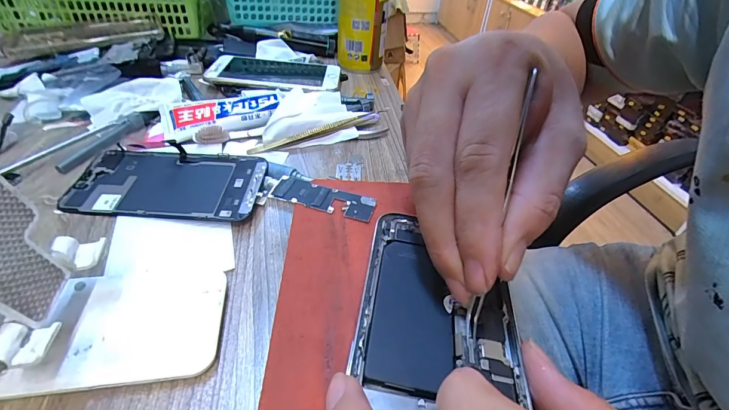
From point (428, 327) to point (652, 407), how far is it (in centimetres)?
30.7

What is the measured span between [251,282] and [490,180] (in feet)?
0.521

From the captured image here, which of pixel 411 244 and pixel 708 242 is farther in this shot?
pixel 708 242

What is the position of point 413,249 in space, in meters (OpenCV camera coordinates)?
(0.026, 0.024, 0.193)

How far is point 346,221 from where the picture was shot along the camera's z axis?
0.717 ft

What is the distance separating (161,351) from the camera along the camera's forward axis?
0.603ft

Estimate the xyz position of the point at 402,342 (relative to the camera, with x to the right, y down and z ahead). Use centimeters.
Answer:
(1.6, 5.9, 15.5)

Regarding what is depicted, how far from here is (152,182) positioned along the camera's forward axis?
0.284 metres

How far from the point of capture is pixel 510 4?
7.409 ft

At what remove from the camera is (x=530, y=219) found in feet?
0.495

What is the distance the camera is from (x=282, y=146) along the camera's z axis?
1.117 feet

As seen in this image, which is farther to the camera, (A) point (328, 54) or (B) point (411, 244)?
(A) point (328, 54)

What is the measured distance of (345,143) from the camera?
357 millimetres

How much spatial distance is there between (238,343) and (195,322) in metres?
0.026

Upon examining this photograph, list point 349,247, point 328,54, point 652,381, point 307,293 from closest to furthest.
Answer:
point 307,293, point 349,247, point 652,381, point 328,54

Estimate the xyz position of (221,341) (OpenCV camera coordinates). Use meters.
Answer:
(-0.078, 0.075, 0.198)

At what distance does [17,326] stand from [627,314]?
18.79 inches

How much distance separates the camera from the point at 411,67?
2540 mm

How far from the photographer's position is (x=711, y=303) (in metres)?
0.236

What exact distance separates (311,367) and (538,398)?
0.089 metres

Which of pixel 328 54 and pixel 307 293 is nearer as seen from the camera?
pixel 307 293

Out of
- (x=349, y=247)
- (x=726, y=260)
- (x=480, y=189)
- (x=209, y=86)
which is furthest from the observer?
(x=209, y=86)

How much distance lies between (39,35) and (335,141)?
0.423 m
